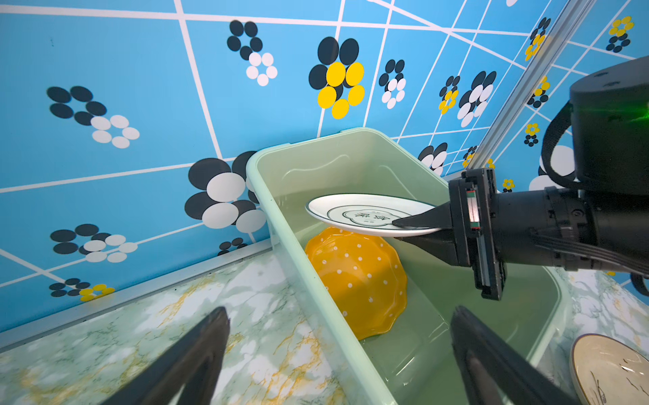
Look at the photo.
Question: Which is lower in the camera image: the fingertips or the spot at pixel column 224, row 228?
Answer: the fingertips

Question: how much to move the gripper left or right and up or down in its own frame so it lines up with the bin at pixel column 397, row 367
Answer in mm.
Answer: right: 89 mm, down: 283 mm

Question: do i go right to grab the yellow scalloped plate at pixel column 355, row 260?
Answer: yes

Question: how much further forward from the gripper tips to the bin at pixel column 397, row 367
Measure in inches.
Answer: about 4.9 in

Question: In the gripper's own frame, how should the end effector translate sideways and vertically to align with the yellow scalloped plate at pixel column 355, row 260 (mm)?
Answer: right: 35 mm, down: 216 mm

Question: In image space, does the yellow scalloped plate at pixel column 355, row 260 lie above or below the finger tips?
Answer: above

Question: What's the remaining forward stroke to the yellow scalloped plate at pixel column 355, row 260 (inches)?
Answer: about 10.3 in

